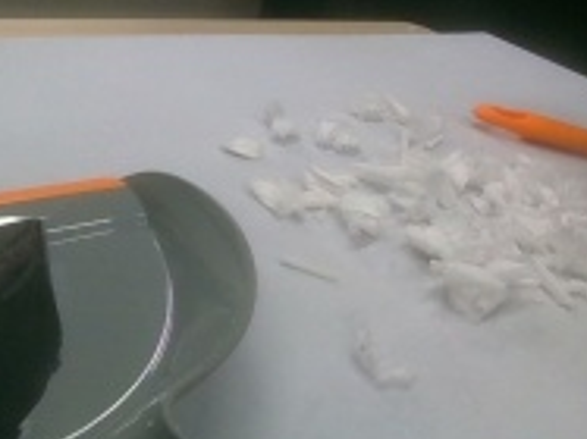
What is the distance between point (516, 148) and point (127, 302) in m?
0.31

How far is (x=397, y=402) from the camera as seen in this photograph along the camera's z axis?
22.0 centimetres

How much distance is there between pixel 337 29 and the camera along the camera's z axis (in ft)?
2.28

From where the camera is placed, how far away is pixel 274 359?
22.6 centimetres

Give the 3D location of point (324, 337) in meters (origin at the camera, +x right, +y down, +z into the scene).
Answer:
(0.011, 0.041, 0.241)

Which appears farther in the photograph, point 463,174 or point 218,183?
point 463,174

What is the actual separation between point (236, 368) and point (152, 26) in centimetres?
42.7

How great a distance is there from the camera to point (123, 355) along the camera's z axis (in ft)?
0.69

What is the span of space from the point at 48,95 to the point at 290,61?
201 mm

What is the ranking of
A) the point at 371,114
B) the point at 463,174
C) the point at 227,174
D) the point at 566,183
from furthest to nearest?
1. the point at 371,114
2. the point at 566,183
3. the point at 463,174
4. the point at 227,174

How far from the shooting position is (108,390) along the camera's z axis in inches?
7.70

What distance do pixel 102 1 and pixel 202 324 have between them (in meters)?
1.56

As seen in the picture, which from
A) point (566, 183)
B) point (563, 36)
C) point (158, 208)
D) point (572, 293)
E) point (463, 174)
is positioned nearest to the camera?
point (158, 208)

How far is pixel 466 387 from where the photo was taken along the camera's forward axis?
23.4 centimetres

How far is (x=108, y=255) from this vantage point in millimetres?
250

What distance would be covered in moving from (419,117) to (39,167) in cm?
26.2

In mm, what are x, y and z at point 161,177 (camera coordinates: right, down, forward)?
(-53, -17, 273)

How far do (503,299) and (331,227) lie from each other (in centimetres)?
8.1

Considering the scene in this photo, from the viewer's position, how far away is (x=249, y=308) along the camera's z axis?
0.649 feet

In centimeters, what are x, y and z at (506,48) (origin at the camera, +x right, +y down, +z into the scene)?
(22.6, -18.1, 71.7)

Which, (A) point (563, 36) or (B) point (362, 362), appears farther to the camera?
(A) point (563, 36)

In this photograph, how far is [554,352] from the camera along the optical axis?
26.2cm

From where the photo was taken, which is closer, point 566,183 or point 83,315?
point 83,315
